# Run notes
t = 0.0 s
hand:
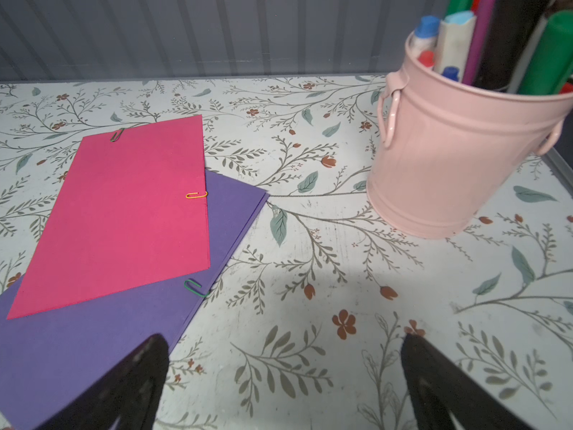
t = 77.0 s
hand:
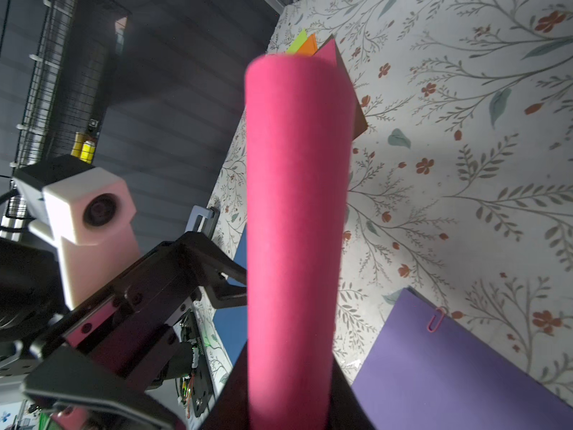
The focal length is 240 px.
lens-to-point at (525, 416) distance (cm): 16
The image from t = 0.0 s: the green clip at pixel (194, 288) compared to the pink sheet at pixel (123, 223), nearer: green clip
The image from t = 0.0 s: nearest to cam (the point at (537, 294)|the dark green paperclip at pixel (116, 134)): point at (537, 294)
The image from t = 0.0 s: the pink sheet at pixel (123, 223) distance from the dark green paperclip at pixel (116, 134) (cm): 14
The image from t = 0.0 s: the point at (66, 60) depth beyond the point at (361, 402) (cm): 29
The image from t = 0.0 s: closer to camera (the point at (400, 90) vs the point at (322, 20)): point at (400, 90)
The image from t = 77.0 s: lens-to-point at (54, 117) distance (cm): 48
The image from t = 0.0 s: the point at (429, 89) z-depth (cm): 13
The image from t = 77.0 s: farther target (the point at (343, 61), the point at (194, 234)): point at (343, 61)
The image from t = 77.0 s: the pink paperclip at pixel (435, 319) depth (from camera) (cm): 21
